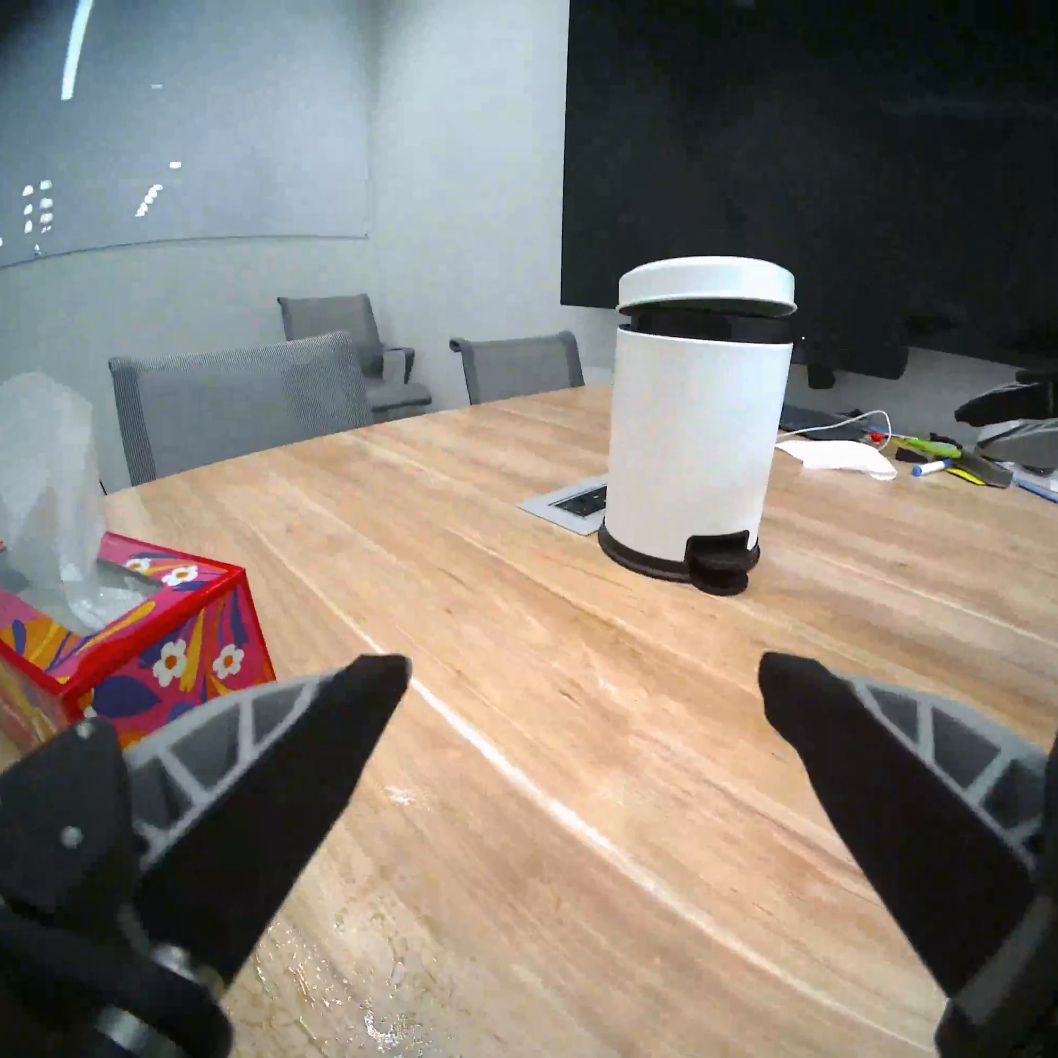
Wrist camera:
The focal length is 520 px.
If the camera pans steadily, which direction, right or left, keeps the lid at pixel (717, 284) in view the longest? right
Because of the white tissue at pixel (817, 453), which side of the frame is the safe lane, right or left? left
